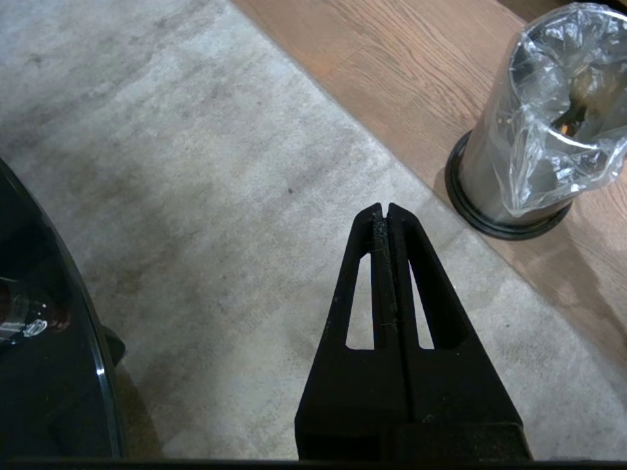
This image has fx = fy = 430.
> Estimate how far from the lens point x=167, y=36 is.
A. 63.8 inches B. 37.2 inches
B
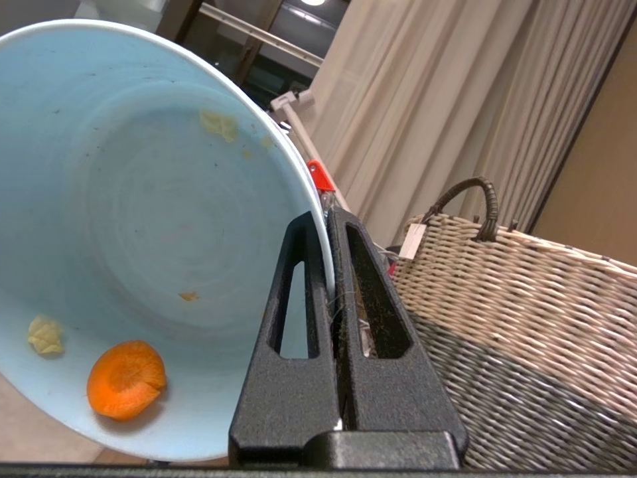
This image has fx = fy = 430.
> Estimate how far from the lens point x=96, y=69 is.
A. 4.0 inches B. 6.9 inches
B
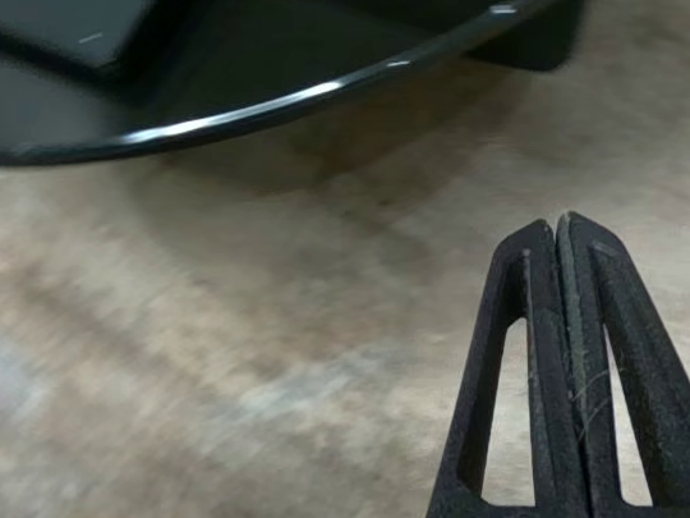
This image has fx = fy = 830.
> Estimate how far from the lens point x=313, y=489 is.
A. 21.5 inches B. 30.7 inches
B
